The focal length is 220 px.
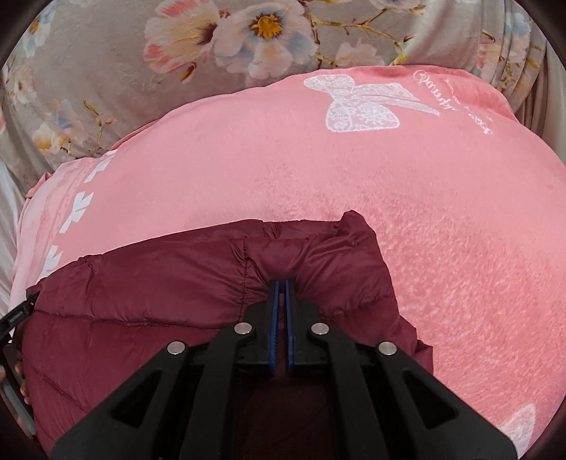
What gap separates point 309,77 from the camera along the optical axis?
0.396m

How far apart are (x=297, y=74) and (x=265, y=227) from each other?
43.9cm

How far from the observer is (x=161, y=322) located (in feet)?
0.388

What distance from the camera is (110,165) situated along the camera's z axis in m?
0.370

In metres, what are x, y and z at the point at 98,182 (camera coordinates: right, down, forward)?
(-0.411, -0.106, 0.347)

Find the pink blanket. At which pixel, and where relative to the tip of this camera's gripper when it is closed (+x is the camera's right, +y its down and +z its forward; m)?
[389,198], offset (0.088, -0.062, 0.035)

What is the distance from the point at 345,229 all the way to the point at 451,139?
0.229 m

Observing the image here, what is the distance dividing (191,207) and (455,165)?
29.0cm

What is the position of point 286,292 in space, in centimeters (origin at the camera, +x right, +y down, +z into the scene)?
(0.2, 3.2, 10.8)

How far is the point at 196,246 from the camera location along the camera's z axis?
0.144 meters

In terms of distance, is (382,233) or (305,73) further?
(305,73)

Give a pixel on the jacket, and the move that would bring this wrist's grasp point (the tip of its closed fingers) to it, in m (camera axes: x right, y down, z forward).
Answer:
(159,301), offset (-0.083, 0.011, -0.006)

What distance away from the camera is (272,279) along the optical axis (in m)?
0.120

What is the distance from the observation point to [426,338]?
0.093m

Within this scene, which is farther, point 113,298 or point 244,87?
point 244,87

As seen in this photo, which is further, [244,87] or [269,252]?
[244,87]

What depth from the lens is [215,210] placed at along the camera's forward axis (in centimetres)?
20.2

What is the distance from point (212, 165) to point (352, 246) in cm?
20.2

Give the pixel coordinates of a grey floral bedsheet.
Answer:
(124, 71)

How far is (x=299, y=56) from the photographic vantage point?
368 millimetres
